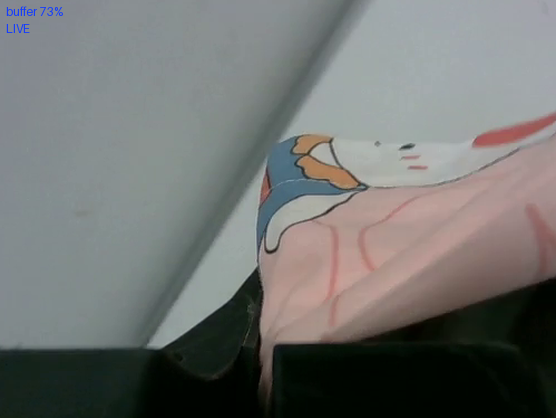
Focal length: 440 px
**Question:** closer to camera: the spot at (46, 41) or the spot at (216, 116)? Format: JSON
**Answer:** {"value": "spot at (46, 41)"}

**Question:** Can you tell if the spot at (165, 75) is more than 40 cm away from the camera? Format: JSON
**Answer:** {"value": true}

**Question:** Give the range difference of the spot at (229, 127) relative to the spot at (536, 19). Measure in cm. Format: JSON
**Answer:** {"value_cm": 21.8}

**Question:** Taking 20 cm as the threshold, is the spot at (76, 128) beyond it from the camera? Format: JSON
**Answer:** {"value": true}

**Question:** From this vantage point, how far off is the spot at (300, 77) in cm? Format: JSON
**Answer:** {"value_cm": 62.7}

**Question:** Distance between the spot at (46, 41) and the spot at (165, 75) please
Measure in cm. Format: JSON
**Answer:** {"value_cm": 13.8}

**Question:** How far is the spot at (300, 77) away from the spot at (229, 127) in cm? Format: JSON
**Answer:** {"value_cm": 12.5}

